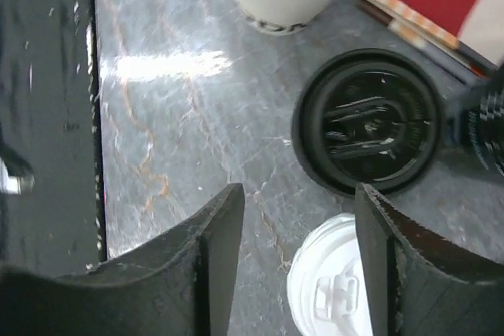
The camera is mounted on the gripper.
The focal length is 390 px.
[INFO] the white paper cup @ x=279, y=5 from gripper fingertips: 0.113 metres.
[INFO] left or right the black lid @ x=368, y=123: Right.
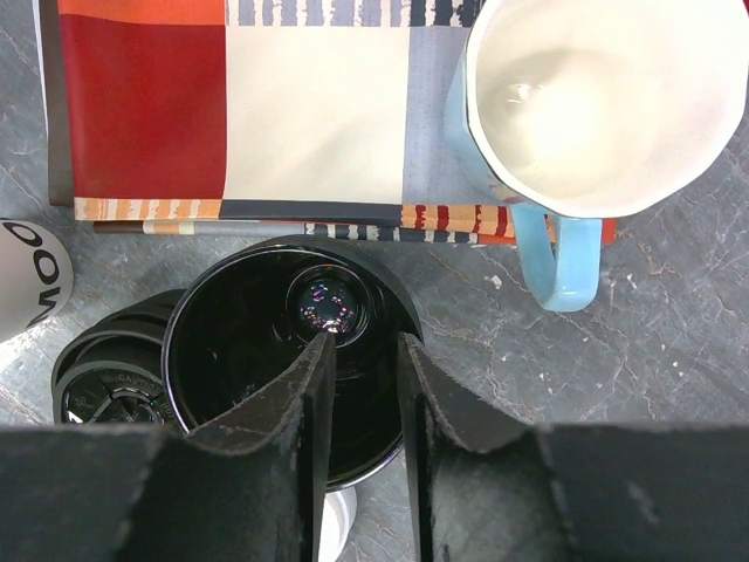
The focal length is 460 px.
[INFO] the glossy black cup @ x=246, y=319 from gripper fingertips: 0.091 metres.
[INFO] left or right the white paper cup @ x=35, y=262: Left.
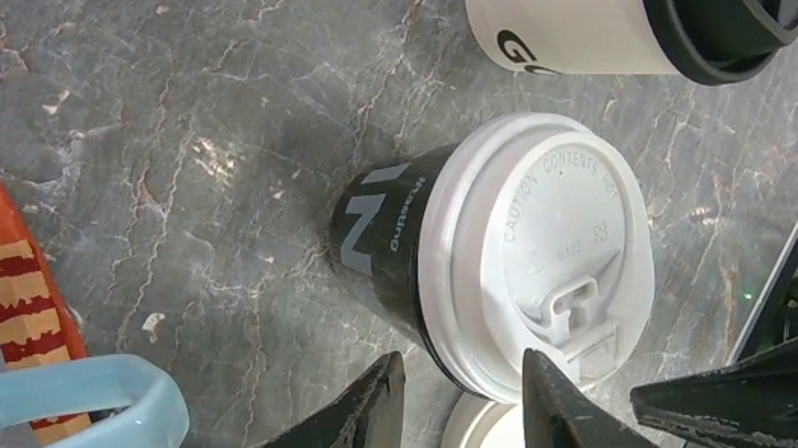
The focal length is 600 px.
[INFO] the cup @ x=698, y=0 from gripper fingertips: 0.129 metres.
[INFO] left or right the white lid @ x=535, y=245: Right.
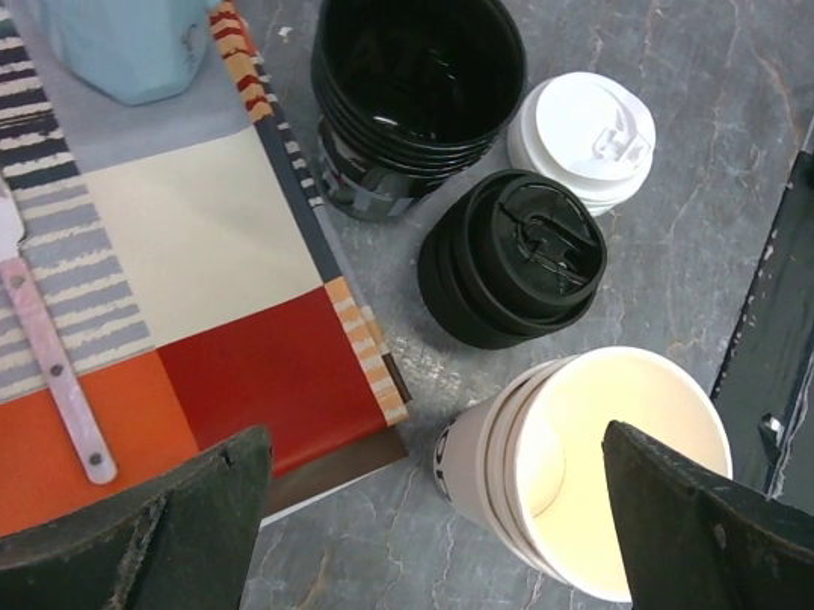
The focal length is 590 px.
[INFO] the light-blue mug @ x=136, y=50 from gripper fingertips: 0.234 metres.
[INFO] left or right the white paper cup @ x=636, y=387: Right.
